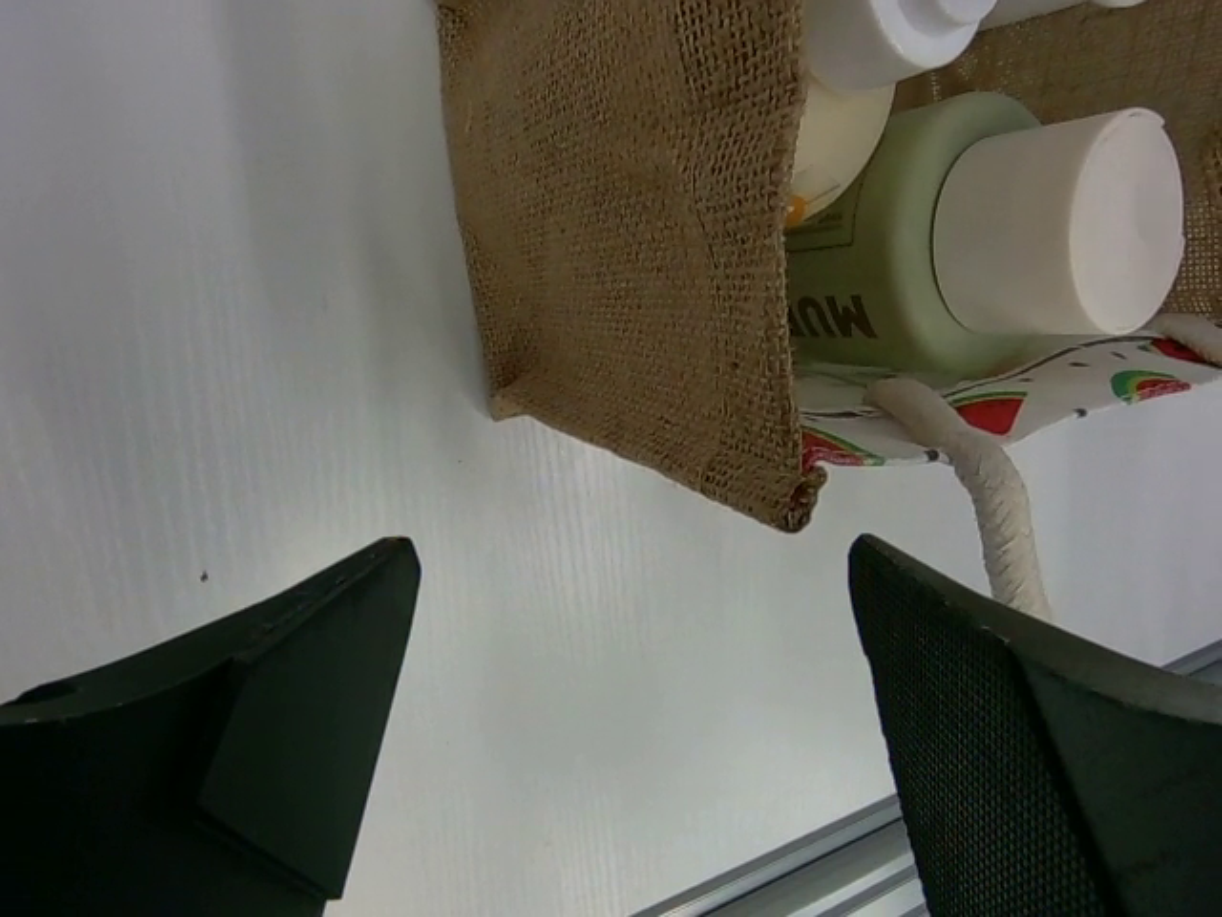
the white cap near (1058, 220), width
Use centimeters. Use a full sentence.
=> Edge to edge, the white cap near (1058, 220) spans 5.4 centimeters.
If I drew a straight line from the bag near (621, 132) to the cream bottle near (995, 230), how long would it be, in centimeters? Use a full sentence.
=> The bag near (621, 132) and the cream bottle near (995, 230) sit about 8.4 centimeters from each other.
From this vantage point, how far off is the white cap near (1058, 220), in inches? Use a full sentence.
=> The white cap near (1058, 220) is at a depth of 5.9 inches.
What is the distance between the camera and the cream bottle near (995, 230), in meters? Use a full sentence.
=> Along the camera's viewing axis, the cream bottle near (995, 230) is 0.161 meters out.
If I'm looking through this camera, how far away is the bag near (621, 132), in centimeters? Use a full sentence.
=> The z-distance from the camera to the bag near (621, 132) is 15.4 centimeters.
